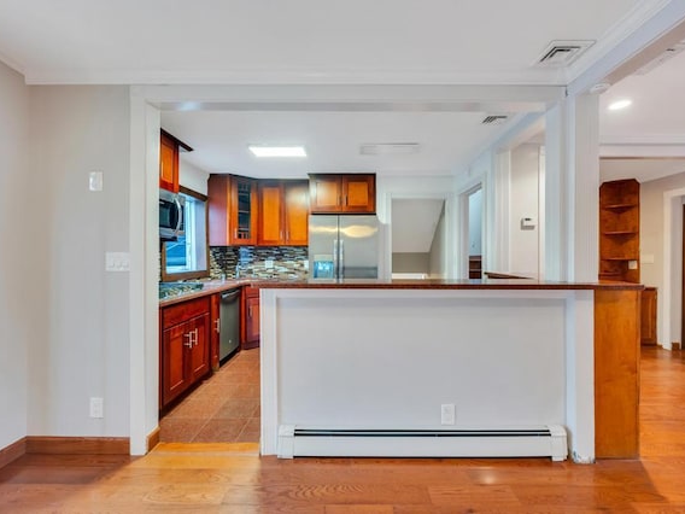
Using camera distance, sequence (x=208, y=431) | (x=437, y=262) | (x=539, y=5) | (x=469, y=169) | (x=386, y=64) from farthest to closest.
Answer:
1. (x=437, y=262)
2. (x=469, y=169)
3. (x=208, y=431)
4. (x=386, y=64)
5. (x=539, y=5)

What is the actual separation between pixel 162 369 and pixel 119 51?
2.06 meters

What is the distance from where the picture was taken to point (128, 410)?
220cm

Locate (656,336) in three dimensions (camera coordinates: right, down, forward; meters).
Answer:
(4.12, 1.03, 4.73)

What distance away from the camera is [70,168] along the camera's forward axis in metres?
2.23

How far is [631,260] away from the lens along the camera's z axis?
15.4 ft

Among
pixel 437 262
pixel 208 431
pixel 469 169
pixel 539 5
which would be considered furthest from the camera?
pixel 437 262

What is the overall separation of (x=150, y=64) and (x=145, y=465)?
7.28ft

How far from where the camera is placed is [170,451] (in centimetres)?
223

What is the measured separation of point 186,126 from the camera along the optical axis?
3060 mm

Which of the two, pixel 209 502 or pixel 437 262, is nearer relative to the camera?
pixel 209 502

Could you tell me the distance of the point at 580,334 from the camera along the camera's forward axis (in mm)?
2032

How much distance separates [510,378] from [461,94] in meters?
1.68

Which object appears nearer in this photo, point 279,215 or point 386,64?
point 386,64

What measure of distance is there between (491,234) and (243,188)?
315 centimetres

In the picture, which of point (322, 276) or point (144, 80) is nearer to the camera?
point (144, 80)

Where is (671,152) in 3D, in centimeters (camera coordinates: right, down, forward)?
(303, -96, 332)

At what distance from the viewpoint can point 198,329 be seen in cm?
339

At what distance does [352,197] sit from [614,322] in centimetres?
319

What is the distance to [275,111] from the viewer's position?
248cm

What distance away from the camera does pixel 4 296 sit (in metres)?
2.08

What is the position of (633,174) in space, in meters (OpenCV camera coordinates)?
(3.67, -1.04, 4.56)

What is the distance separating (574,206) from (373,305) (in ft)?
4.21
